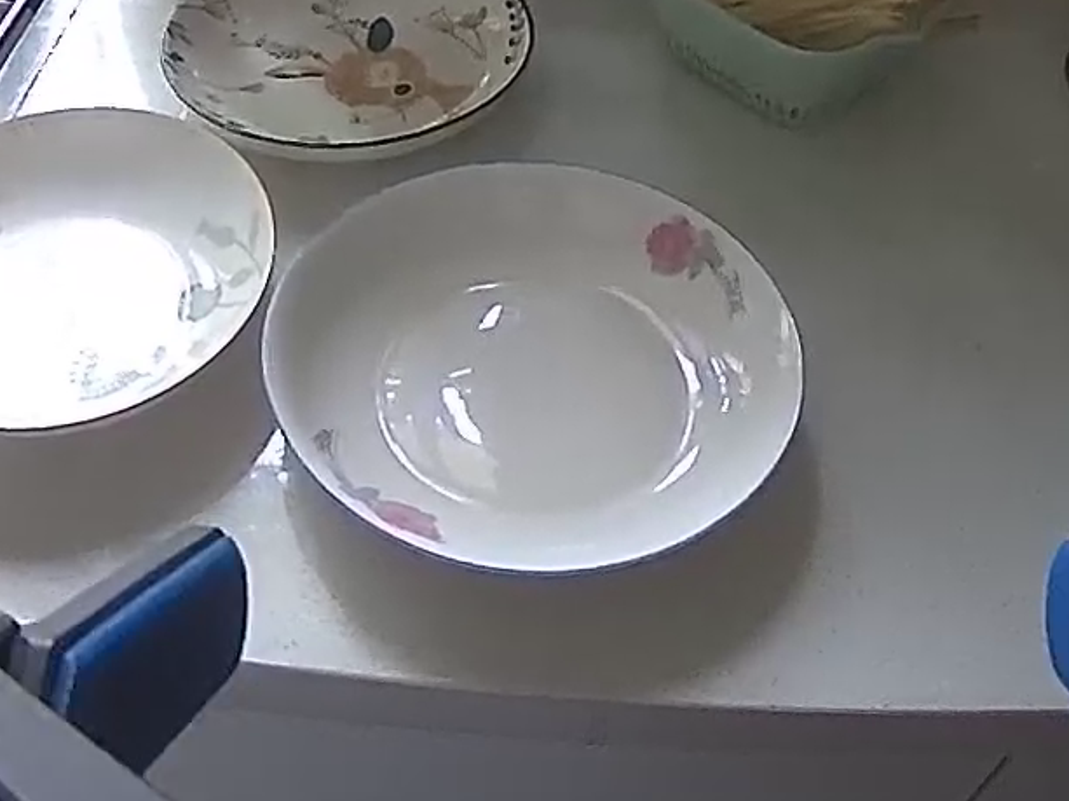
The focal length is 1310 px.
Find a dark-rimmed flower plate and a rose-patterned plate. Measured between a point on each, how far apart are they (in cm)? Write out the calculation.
Dark-rimmed flower plate: pixel (349, 46), depth ≈ 66.6 cm
Rose-patterned plate: pixel (532, 369), depth ≈ 52.4 cm
Difference across the image ≈ 18.7 cm
Depth difference = 66.6 − 52.4 = 14.2 cm
Distance = √(difference across the image² + depth difference²) = √(18.7² + 14.2²) = 23.5 cm
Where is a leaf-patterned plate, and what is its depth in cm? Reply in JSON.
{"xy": [61, 264], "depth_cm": 54.0}
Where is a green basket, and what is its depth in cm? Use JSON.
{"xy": [794, 2], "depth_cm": 64.0}
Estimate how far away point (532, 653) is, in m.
0.436
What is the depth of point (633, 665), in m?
0.438
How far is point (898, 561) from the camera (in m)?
0.483
